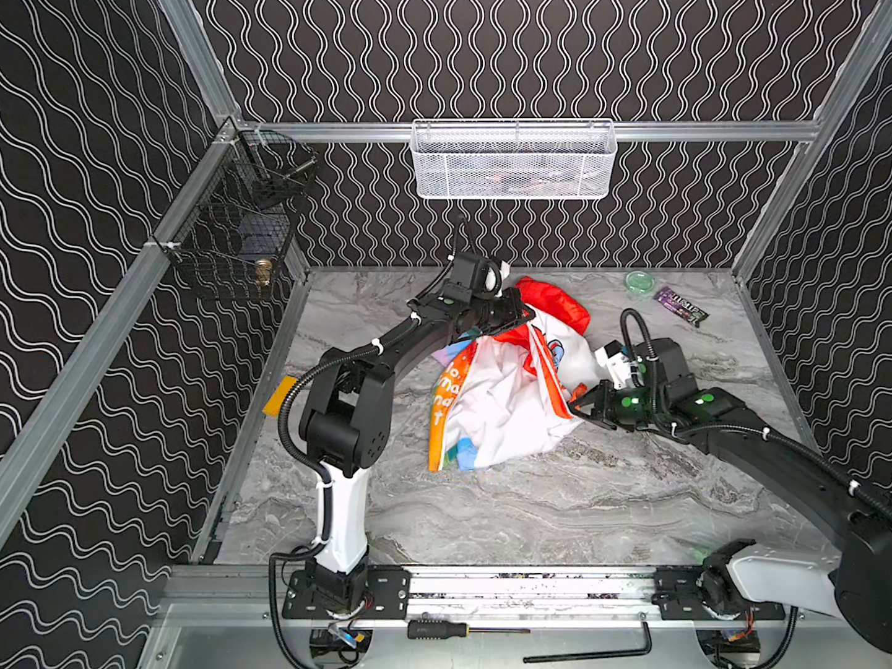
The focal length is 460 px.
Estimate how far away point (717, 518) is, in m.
0.839
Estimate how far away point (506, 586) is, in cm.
77.2
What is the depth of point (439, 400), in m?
0.948
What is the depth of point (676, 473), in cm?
88.9
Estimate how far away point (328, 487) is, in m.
0.564
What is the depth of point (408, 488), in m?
0.872
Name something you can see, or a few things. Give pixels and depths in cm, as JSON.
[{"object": "black allen key", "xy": [647, 631], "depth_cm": 71.9}, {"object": "green round lid", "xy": [642, 285], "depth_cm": 117.8}, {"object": "purple snack wrapper", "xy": [665, 295], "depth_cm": 115.0}]
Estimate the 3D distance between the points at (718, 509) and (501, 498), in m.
0.398
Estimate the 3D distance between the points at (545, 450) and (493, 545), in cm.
19.7
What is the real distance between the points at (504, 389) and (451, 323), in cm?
27.7
